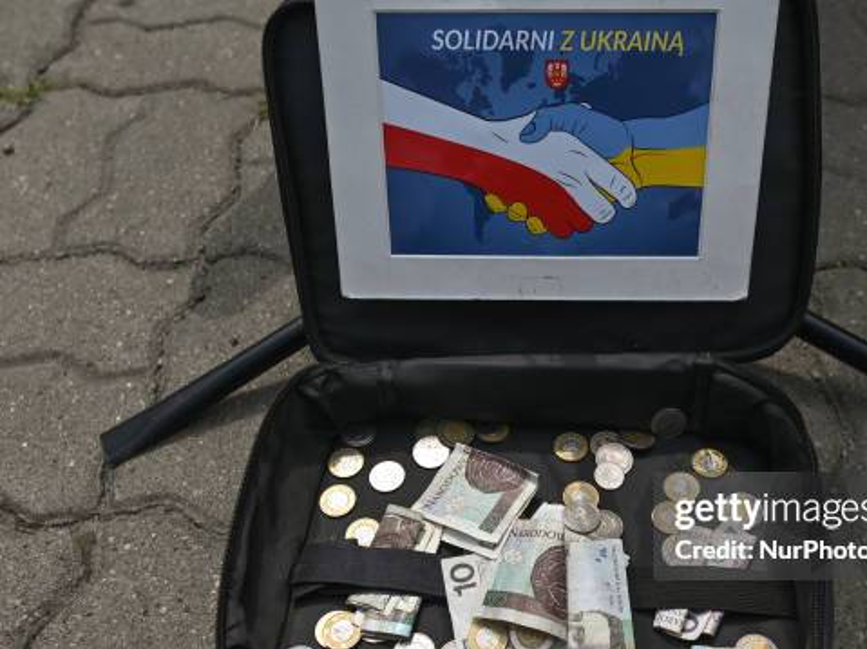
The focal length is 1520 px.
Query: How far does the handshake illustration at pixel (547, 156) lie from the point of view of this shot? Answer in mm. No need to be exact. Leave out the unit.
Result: 828
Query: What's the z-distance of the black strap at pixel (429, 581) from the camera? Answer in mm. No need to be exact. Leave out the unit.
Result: 839
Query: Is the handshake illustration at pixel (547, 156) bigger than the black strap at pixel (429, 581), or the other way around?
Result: black strap
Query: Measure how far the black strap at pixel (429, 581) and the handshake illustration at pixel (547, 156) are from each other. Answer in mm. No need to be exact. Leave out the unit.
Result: 242
